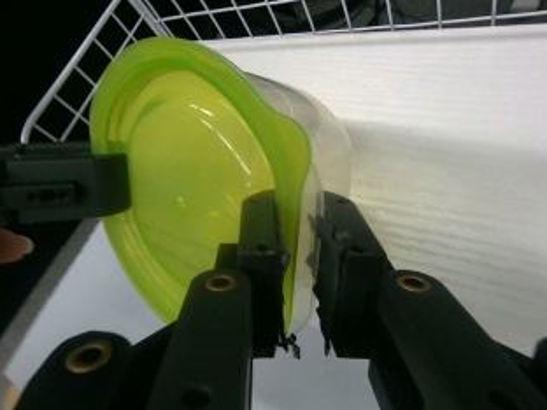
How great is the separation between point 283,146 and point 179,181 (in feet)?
0.204

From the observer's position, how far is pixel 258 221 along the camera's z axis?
91 millimetres

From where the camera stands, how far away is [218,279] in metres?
0.073

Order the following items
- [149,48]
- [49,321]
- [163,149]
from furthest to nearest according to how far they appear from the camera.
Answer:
1. [49,321]
2. [163,149]
3. [149,48]

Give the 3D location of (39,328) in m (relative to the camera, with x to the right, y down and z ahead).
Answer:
(-0.315, 0.167, 0.496)

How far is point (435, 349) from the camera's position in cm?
5.5

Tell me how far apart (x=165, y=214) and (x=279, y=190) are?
0.071 m

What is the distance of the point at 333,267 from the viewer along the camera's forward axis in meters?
0.080

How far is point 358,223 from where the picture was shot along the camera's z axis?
9.1cm

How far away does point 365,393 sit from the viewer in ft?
1.035

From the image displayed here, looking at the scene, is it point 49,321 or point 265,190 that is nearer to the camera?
point 265,190

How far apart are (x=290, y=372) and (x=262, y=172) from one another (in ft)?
0.891

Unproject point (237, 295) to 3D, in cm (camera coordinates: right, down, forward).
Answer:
(-0.6, 1.6, 6.8)

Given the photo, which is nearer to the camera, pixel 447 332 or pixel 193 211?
pixel 447 332

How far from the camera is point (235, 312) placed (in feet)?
0.208

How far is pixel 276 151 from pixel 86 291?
478 mm

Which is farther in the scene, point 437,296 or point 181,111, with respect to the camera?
point 181,111

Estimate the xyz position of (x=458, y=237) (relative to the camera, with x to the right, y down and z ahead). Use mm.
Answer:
(156, 28, 328)

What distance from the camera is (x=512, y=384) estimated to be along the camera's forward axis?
1.94 inches

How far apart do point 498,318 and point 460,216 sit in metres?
0.085

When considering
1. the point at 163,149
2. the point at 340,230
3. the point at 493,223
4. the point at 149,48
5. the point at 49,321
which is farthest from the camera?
the point at 49,321

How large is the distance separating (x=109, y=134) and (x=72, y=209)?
0.110ft

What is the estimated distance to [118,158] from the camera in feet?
0.490
